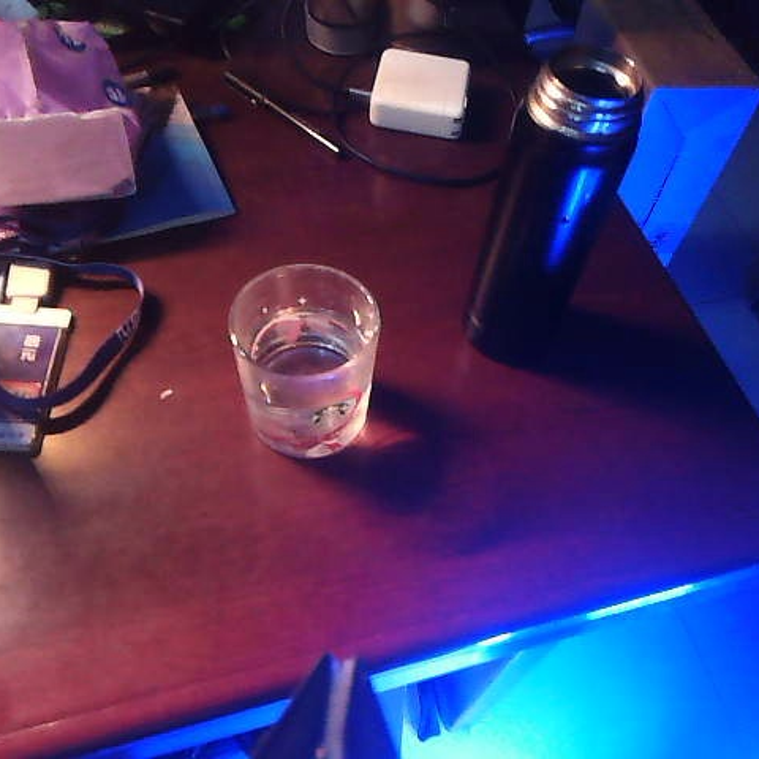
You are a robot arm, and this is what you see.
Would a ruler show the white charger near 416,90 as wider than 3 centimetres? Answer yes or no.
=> Yes
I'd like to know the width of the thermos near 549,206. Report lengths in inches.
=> Roughly 2 inches
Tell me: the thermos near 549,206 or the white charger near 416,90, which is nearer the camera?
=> The thermos
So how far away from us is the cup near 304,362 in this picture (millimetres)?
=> Roughly 431 millimetres
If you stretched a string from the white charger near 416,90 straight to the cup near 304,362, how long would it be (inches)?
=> Roughly 12 inches
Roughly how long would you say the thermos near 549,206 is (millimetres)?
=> Roughly 200 millimetres
